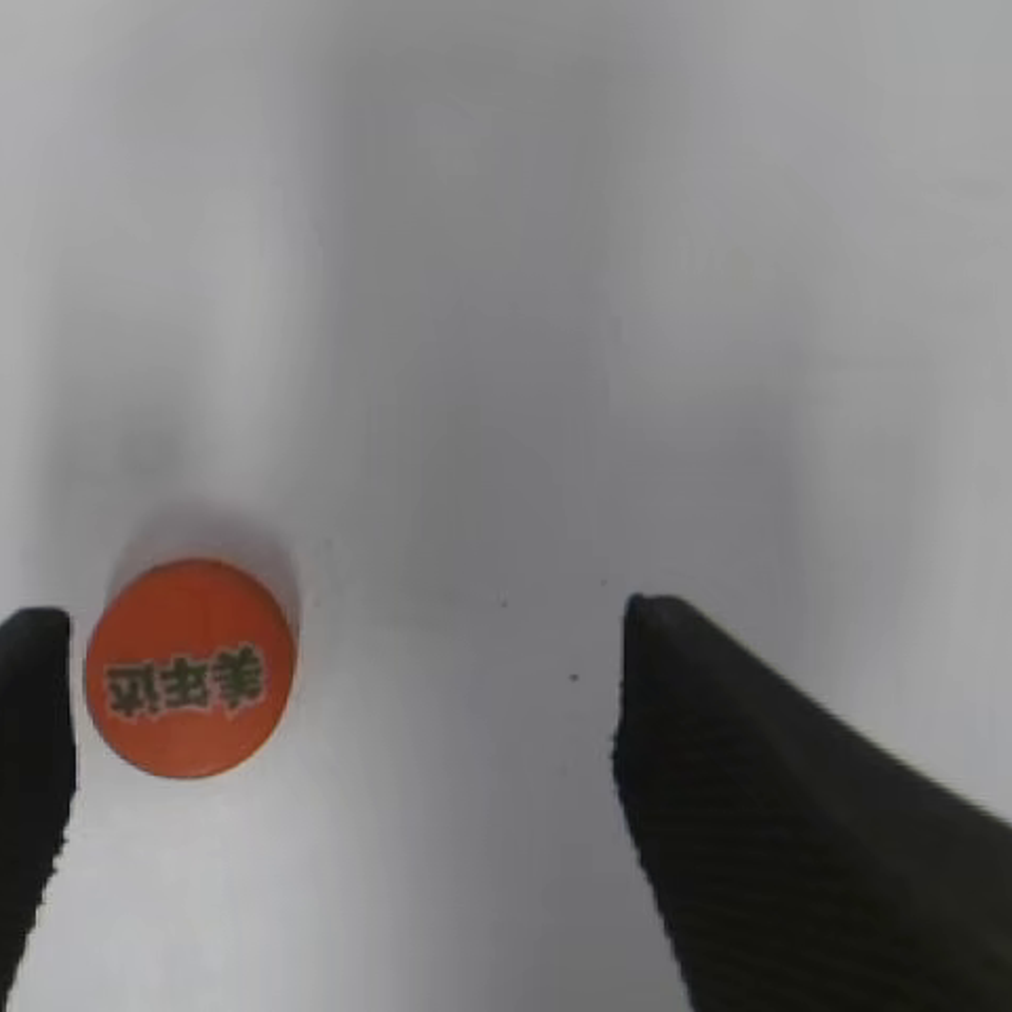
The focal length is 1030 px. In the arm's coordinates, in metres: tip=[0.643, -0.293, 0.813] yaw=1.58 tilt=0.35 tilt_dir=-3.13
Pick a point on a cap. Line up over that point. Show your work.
Cap: pixel (190, 667)
Where the gripper would land: (346, 626)
Error right in the picture ≈ -0.021 m
Error up in the picture ≈ -0.003 m
Picture right, in the arm's axes = (cos(yaw), sin(yaw)) = (cos(1.58), sin(1.58)) = (-0.009, 1.000)
Picture up, in the arm's axes = (-sin(yaw), cos(yaw)) = (-1.000, -0.009)
Move = error right · picture right + error up · picture up = -0.021 · (-0.009, 1.000) + (-0.003) · (-1.000, -0.009) = (0.003, -0.021) m
New position = tip + move = (0.643, -0.293) + (0.003, -0.021) = (0.646, -0.314) m
Length of the move = √(0.003² + (-0.021)²) = 0.021 m
Lined up already (within 0.02 m)? 0.021 ≥ 0.02, so no
